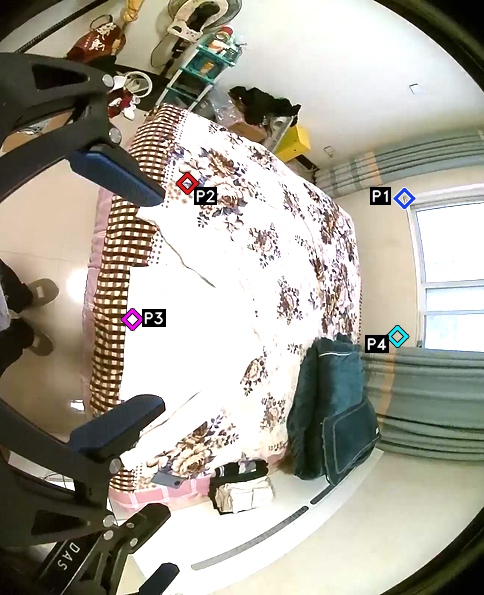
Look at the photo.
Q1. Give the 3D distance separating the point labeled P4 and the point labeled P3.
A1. 188 centimeters

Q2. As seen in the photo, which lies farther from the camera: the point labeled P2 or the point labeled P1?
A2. The point labeled P1

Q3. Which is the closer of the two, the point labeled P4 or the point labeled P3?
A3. The point labeled P3

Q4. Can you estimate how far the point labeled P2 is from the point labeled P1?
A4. 193 centimeters

